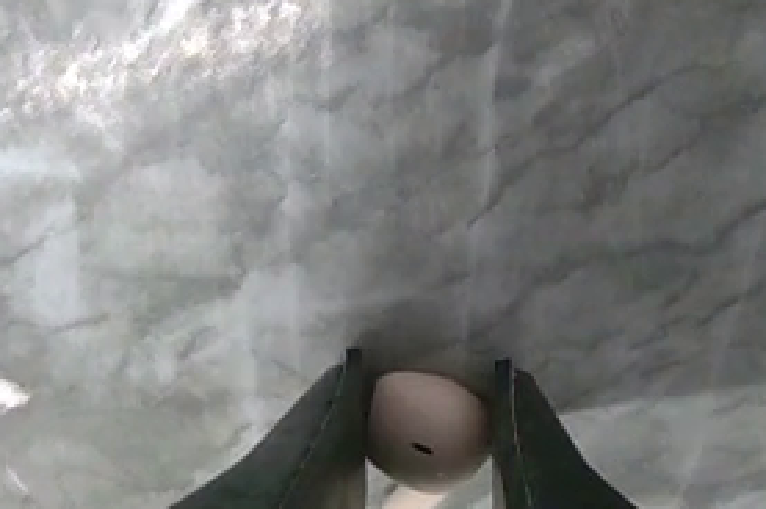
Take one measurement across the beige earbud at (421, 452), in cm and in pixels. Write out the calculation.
Physical span: about 1.2 cm
Edges: (369, 452), (488, 452)
Span in pixels = 488 - 369 = 119 px
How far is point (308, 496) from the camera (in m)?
0.099
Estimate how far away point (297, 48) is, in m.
0.122
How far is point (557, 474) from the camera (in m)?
0.104
